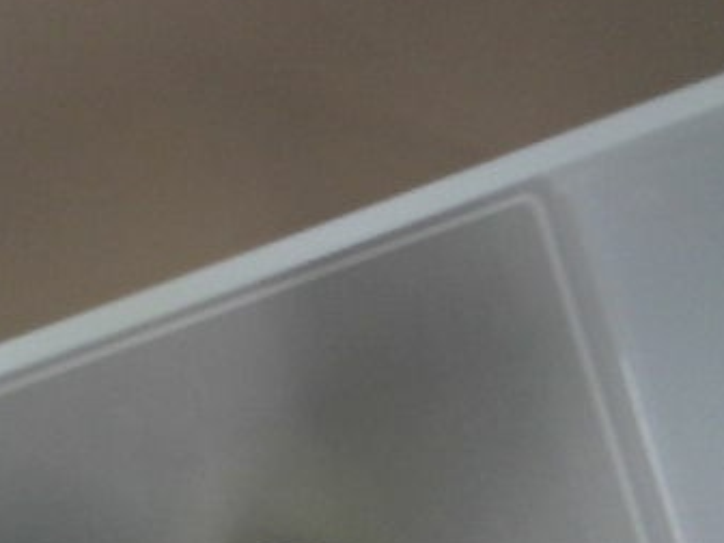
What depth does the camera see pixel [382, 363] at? The depth is 0.25 meters.
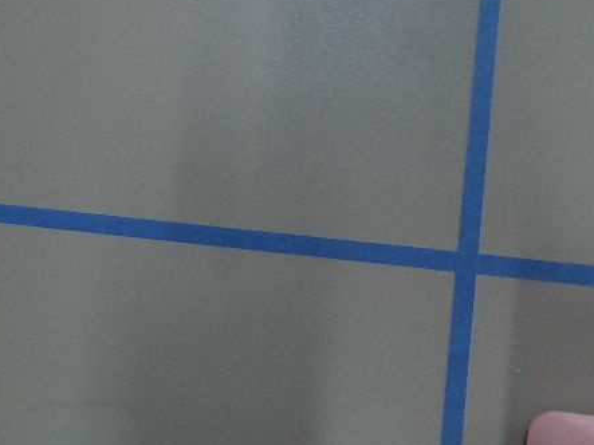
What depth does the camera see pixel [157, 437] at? The depth is 0.31 meters.
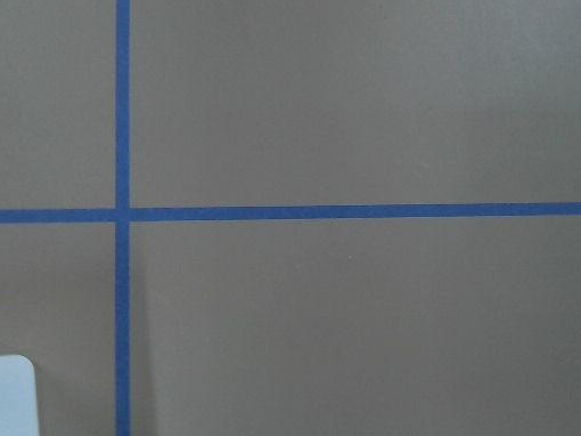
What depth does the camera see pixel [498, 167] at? The depth is 0.41 meters.
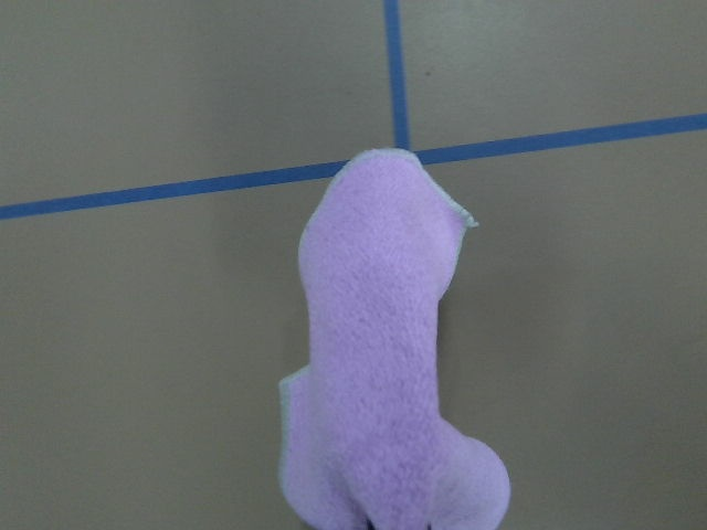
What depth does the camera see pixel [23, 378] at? The depth is 0.37 meters.
